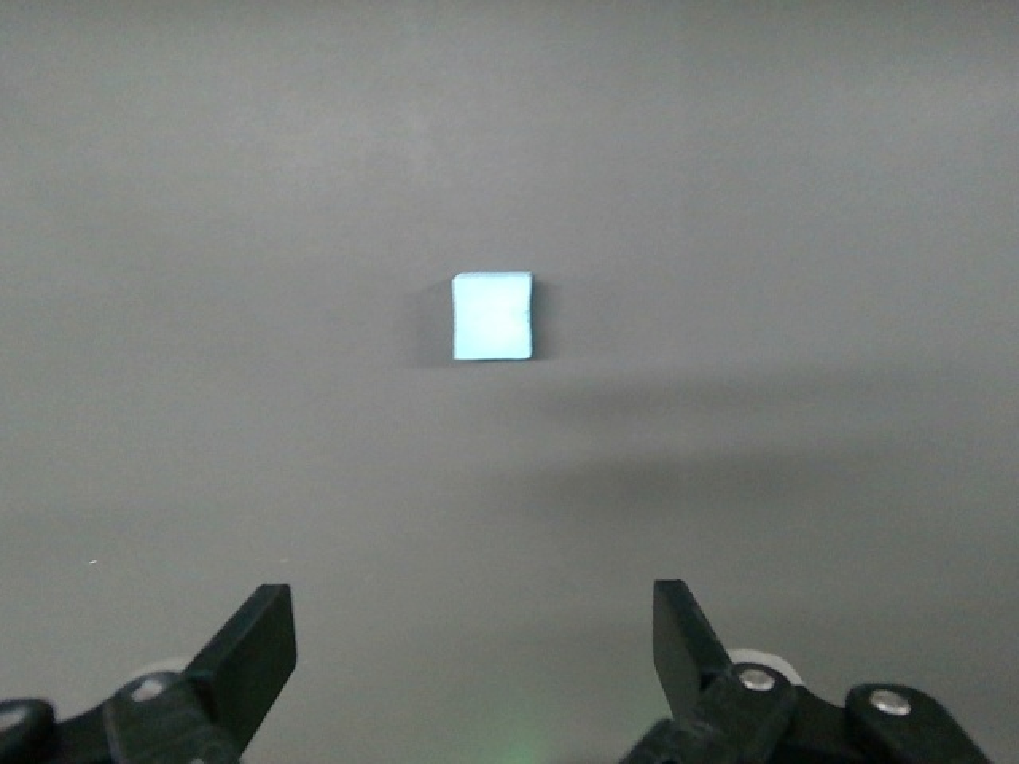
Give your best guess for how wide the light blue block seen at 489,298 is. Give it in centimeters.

6

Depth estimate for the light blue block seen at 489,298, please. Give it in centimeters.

47

